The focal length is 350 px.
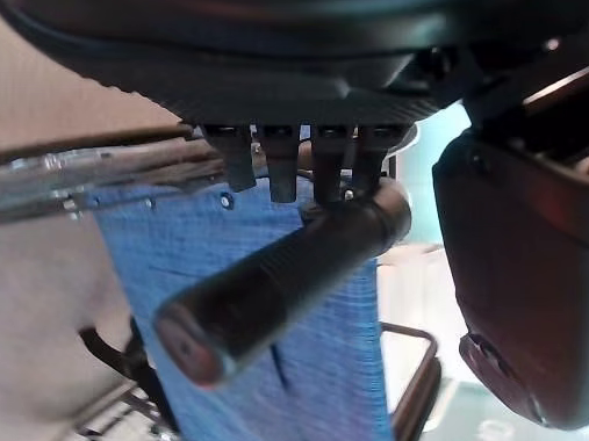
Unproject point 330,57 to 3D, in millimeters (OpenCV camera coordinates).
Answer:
(6, -25, 55)

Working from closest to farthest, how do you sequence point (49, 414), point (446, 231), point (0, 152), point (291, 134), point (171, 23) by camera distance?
point (171, 23) → point (446, 231) → point (291, 134) → point (0, 152) → point (49, 414)

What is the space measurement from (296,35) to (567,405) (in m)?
0.081

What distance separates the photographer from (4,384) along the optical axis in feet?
2.203

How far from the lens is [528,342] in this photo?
65 millimetres

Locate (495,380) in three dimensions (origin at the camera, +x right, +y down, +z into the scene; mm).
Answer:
(49, 39, 81)

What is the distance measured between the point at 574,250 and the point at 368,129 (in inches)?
2.46

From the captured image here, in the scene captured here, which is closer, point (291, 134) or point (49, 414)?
point (291, 134)

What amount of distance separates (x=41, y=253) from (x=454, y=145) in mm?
860

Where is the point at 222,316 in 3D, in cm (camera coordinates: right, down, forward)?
(-1.8, 2.4, 8.6)

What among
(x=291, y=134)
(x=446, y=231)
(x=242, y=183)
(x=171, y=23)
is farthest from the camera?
(x=242, y=183)

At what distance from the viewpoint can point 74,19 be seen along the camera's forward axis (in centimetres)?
5.1

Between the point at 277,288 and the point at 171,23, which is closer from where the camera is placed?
the point at 171,23

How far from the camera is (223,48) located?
5.5 centimetres

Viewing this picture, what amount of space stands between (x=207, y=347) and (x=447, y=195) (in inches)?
2.51

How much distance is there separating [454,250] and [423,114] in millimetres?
30

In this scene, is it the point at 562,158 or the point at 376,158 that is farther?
the point at 376,158

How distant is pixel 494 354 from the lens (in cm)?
7.7

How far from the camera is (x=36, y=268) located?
727 mm

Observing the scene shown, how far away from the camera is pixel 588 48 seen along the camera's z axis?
4.9 cm

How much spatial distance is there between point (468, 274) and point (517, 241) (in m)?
0.016

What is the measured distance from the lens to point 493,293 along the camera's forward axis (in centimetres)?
6.8

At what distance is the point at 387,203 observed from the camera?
134 mm
